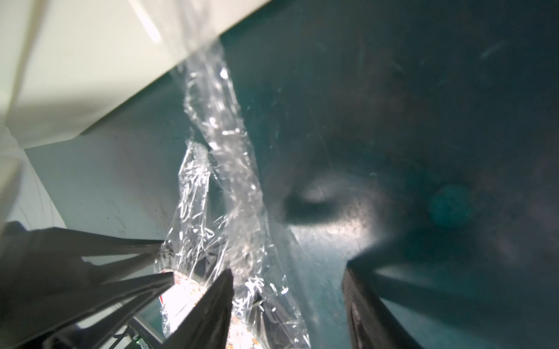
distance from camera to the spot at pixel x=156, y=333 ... 13 inches.
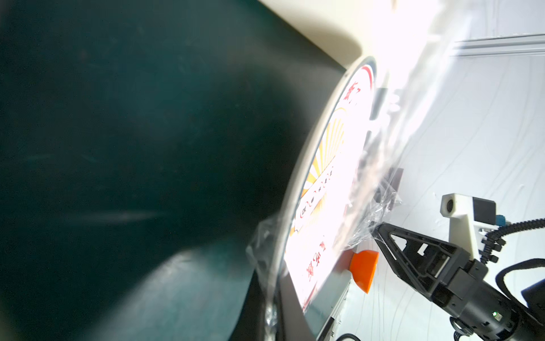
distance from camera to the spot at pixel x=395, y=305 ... 23 inches.
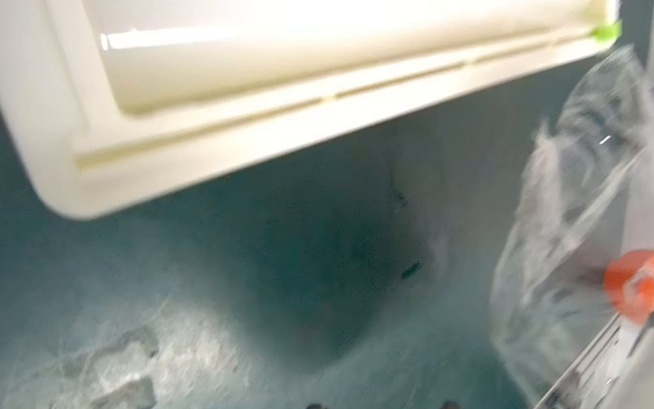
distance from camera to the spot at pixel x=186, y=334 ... 8 inches.
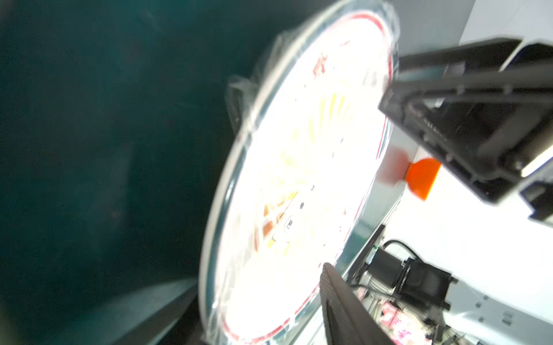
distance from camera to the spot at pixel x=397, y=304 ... 15 inches.
